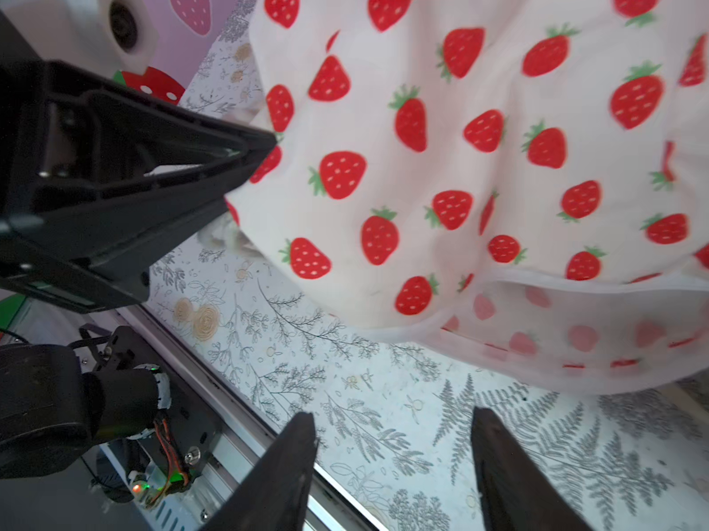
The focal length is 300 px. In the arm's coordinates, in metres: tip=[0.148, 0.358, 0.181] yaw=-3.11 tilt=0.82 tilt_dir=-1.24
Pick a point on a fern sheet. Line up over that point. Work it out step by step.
Fern sheet: at (340, 367)
Going straight down, the gripper lands at: (454, 390)
Gap right in the image ≈ -0.107 m
Gap up in the image ≈ 0.015 m
Image right, in the arm's axes = (cos(yaw), sin(yaw)) = (cos(-3.11), sin(-3.11)) = (-1.000, -0.032)
Image up, in the arm's axes = (-sin(yaw), cos(yaw)) = (0.032, -1.000)
Move = gap right · image right + gap up · image up = -0.107 · (-1.000, -0.032) + 0.015 · (0.032, -1.000) = (0.107, -0.012) m
Goal = tip + move = (0.148, 0.358) + (0.107, -0.012) = (0.255, 0.346) m
Distance to move = √(0.107² + (-0.012)²) = 0.108 m
Lined up already (within 0.02 m)? 0.108 ≥ 0.02, so no
